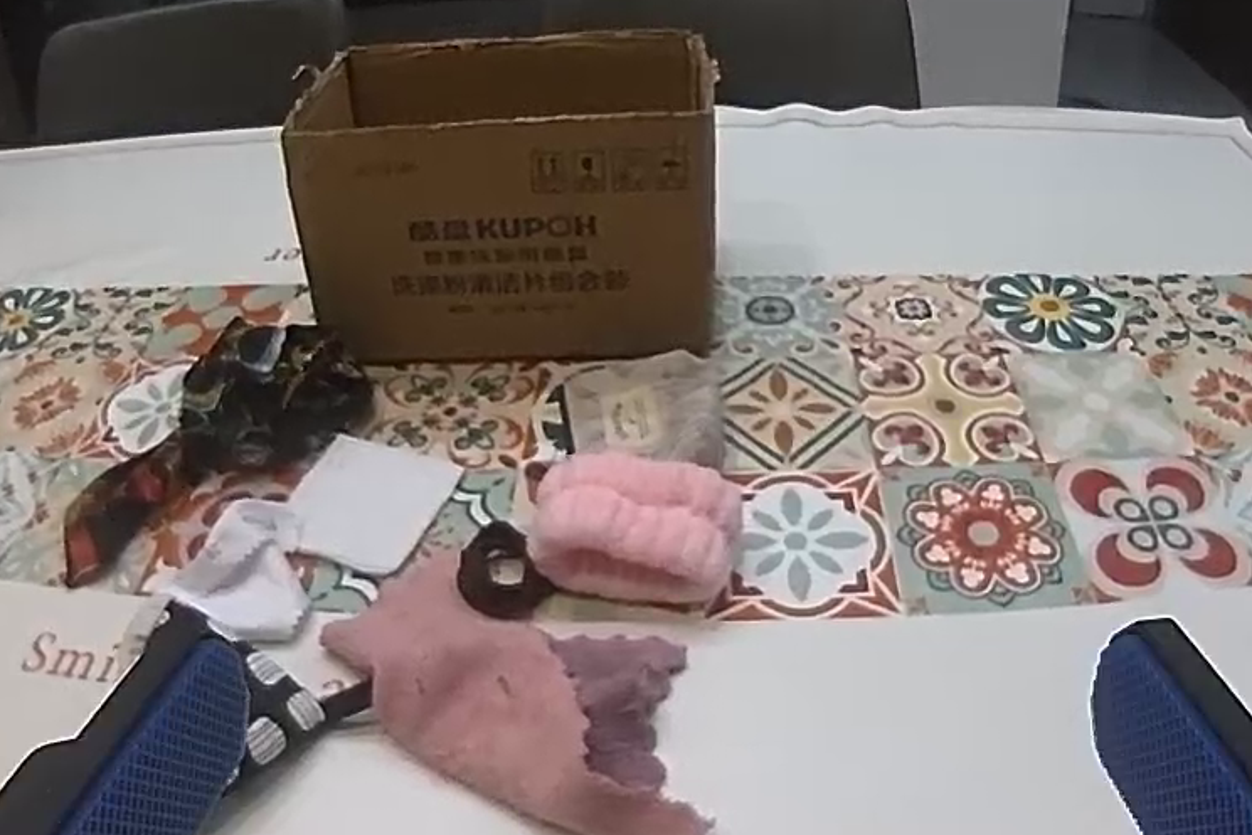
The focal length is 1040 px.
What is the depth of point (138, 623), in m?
0.427
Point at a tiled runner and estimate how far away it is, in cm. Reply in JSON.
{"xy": [928, 440], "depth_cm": 53.6}
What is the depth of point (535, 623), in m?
0.440
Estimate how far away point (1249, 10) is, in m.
2.846
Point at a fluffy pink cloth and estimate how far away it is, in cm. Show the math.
Position in the image: (630, 531)
Edge pixels: (533, 514), (737, 543)
Size in the image = √((737 − 533)² + (543 − 514)²) = 206 px
Physical size ≈ 8.9 cm
Distance from the camera = focal length × physical size / size in the image = 1040 × 8.9 / 206 = 44.9 cm
